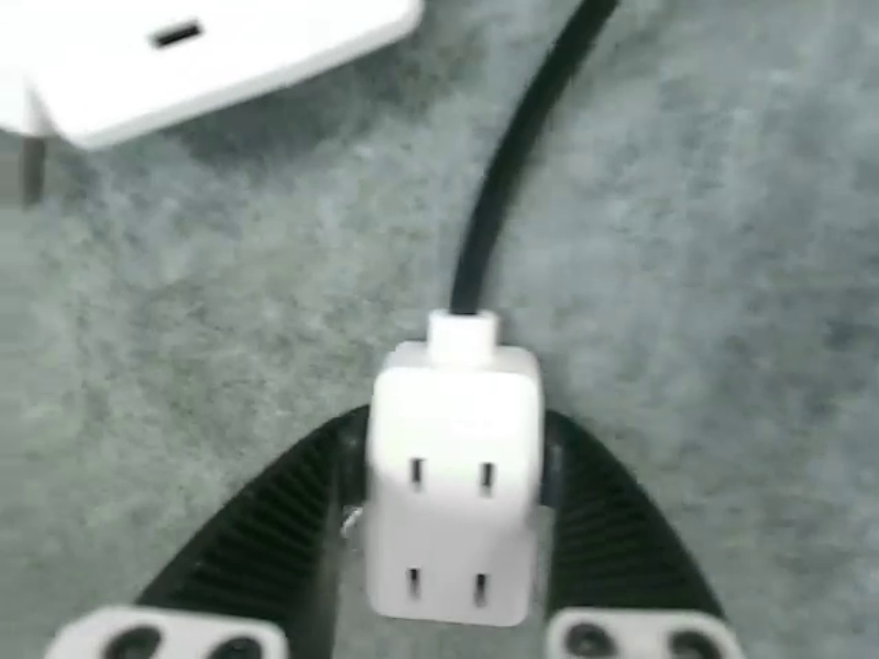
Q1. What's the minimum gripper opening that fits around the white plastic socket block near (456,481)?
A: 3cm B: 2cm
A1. A

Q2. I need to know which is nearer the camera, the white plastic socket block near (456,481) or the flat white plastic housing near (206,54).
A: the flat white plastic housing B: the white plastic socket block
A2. A

